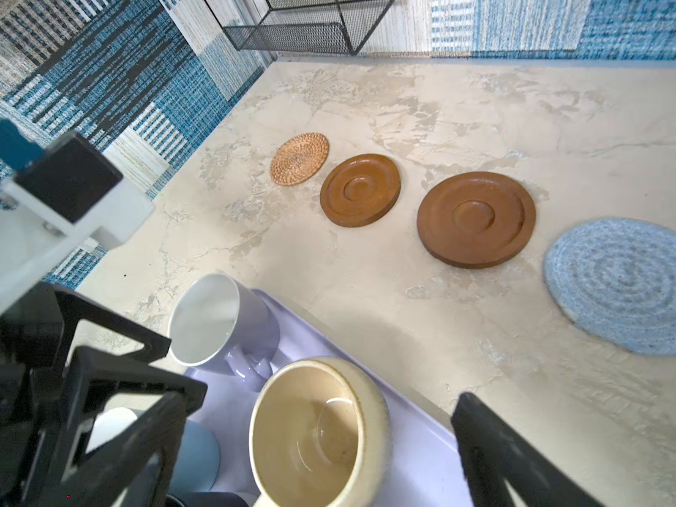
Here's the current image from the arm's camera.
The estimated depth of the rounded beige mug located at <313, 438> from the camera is 25.6cm.
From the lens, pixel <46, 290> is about 15.4cm away.
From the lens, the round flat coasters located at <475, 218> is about 31.3cm away.
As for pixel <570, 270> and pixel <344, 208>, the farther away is pixel <344, 208>.
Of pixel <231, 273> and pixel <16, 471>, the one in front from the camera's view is pixel <16, 471>.
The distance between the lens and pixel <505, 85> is 39.2cm.
